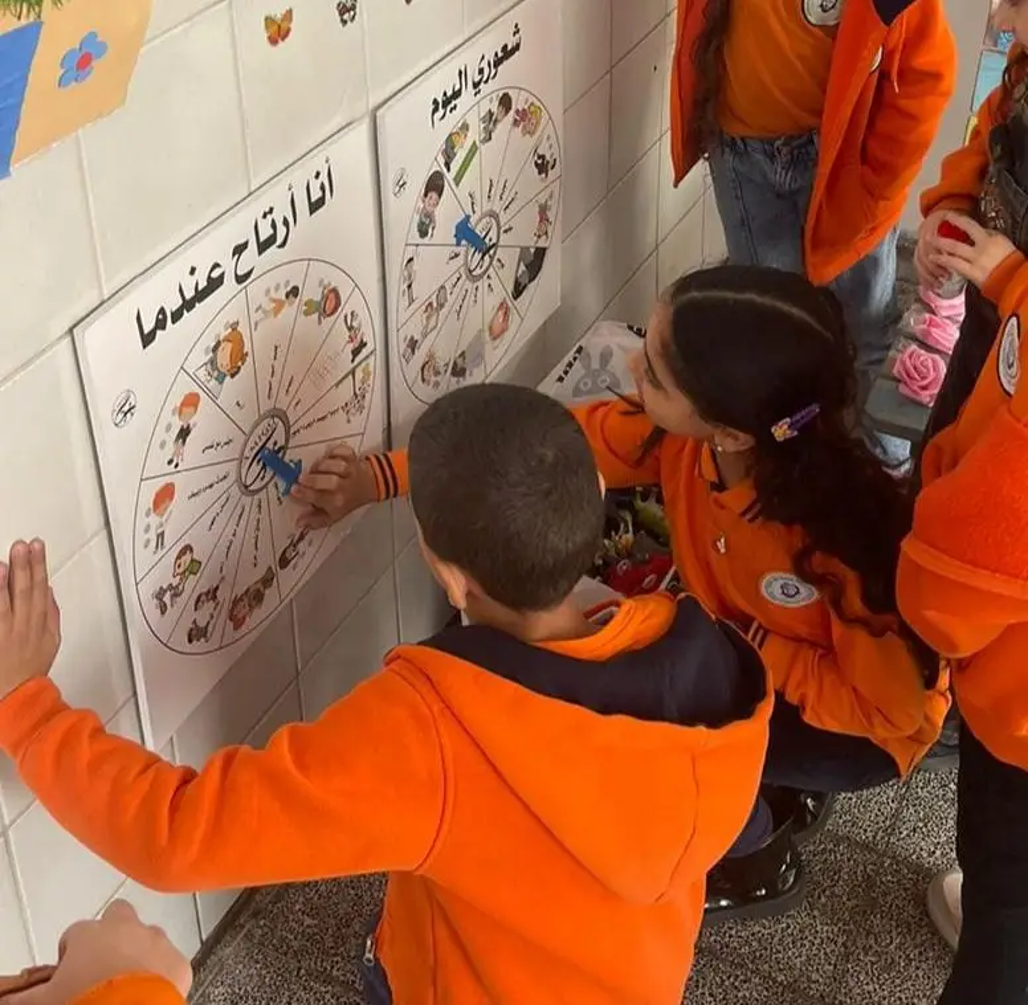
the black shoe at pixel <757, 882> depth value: 2.23 m.
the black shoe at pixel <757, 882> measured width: 0.07 m.
